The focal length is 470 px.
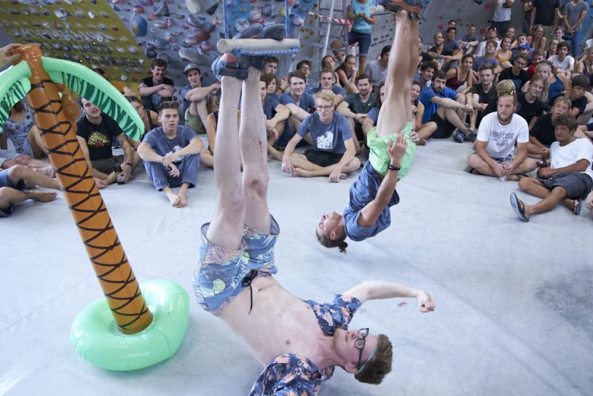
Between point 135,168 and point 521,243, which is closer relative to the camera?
point 521,243

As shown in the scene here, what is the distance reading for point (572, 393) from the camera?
87.6 inches

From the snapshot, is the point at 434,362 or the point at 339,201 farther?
the point at 339,201

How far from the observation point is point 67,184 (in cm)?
209

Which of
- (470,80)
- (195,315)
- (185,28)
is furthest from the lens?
(470,80)

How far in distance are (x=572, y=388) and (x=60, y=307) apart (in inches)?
112

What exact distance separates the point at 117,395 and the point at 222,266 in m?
0.82

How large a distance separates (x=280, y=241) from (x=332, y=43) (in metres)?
4.43

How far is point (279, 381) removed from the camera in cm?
202

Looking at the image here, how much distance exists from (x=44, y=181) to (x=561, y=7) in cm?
975

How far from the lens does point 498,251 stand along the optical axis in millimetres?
3463

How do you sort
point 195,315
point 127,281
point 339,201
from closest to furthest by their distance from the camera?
point 127,281, point 195,315, point 339,201

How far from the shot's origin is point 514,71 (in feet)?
21.9

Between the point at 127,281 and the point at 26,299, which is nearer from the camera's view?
the point at 127,281

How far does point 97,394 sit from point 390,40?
925cm

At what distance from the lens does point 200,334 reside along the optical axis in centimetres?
262

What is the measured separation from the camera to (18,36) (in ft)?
24.3

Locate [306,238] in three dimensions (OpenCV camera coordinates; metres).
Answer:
(0.08, 0.31, 3.60)

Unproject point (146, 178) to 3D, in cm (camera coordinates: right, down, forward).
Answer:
(-152, -20, 479)

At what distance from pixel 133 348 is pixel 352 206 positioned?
5.90 feet

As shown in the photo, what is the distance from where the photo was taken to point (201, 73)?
6.32 meters

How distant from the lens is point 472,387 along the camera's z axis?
89.0 inches

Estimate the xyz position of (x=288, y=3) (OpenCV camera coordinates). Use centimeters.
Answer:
(-9, -220, 541)
